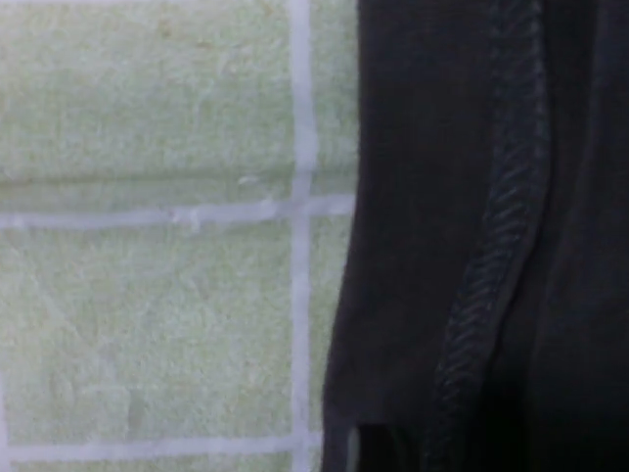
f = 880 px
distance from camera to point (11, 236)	12.8 cm
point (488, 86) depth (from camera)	11.7 cm
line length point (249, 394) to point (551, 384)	4.7 cm
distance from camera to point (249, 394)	13.9 cm
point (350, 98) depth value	12.5 cm
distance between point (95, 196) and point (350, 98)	3.9 cm
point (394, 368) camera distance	12.4 cm
